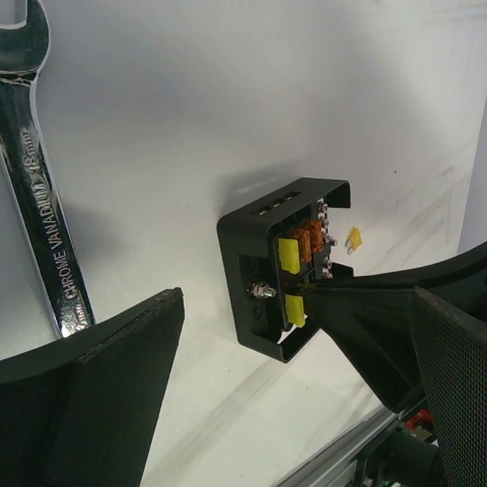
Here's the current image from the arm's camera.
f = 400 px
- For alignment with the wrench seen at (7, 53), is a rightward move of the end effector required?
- No
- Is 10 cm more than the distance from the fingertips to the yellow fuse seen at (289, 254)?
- Yes
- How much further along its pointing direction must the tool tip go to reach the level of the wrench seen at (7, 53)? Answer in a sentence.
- Measured along the approach axis, the fingertips are short of the wrench seen at (7, 53) by 4 cm.
